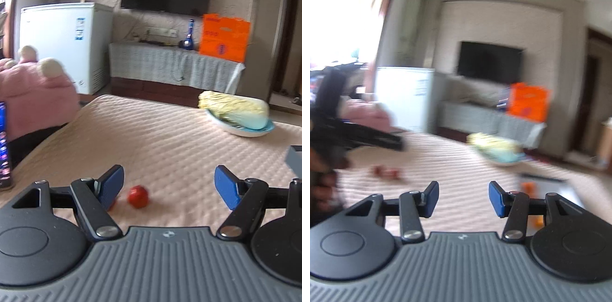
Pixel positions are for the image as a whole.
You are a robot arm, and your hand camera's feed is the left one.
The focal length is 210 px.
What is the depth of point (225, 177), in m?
0.12
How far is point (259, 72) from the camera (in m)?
2.15
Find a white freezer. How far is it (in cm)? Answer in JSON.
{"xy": [64, 43], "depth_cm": 158.8}
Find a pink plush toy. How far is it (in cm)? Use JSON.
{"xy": [24, 90], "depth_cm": 34.1}
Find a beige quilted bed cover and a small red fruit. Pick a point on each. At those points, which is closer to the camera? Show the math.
Beige quilted bed cover: at (165, 141), depth ≈ 45.8 cm
Small red fruit: at (138, 196), depth ≈ 27.1 cm
Compare the depths: 27.1 < 45.8
Answer: small red fruit
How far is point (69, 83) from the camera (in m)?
0.43
